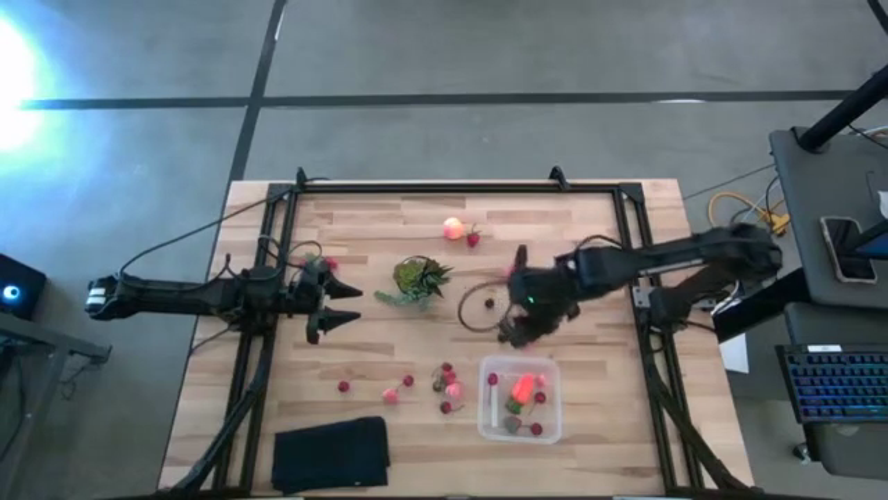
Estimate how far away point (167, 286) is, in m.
0.838
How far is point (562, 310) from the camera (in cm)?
76.7
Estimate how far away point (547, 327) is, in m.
0.798
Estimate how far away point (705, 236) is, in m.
0.656
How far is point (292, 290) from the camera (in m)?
0.878
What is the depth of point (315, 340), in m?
0.843
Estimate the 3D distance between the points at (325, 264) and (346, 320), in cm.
13.6
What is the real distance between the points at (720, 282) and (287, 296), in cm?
78.6
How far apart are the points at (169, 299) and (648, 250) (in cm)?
84.9
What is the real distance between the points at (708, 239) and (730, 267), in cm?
5.8
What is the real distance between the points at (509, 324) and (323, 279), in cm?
41.6
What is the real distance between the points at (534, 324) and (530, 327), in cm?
1.3
